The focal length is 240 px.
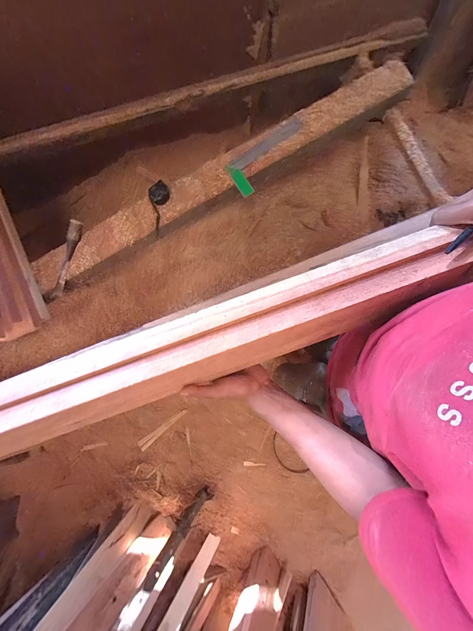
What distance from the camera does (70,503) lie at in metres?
1.136

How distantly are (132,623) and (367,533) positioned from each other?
1.024 meters

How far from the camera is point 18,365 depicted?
106.5 cm

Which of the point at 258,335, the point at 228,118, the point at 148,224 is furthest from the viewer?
the point at 228,118

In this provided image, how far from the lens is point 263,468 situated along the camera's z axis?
1280 mm

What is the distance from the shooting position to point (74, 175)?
122.9 centimetres

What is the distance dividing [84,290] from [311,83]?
1.351 metres

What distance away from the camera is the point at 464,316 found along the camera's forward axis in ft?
0.763

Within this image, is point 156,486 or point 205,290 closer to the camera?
point 205,290

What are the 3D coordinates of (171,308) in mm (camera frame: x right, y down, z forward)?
(-268, -27, 1001)

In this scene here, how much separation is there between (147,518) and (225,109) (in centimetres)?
202.0

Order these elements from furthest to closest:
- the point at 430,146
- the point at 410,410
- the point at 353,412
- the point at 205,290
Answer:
the point at 430,146 → the point at 205,290 → the point at 353,412 → the point at 410,410

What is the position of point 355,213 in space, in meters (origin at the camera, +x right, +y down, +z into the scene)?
(0.581, -0.498, 1.188)

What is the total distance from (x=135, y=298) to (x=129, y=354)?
0.783 m

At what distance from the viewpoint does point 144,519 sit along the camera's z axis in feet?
3.683

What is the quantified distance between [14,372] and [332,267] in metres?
1.356

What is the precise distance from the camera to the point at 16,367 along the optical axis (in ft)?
3.487

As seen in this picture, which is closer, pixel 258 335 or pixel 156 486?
pixel 258 335

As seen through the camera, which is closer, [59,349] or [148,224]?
[148,224]

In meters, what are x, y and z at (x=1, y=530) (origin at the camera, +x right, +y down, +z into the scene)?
(-0.995, 0.913, 1.030)

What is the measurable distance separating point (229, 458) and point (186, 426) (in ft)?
0.934

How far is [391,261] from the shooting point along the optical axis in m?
0.329

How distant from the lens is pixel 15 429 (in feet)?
1.106
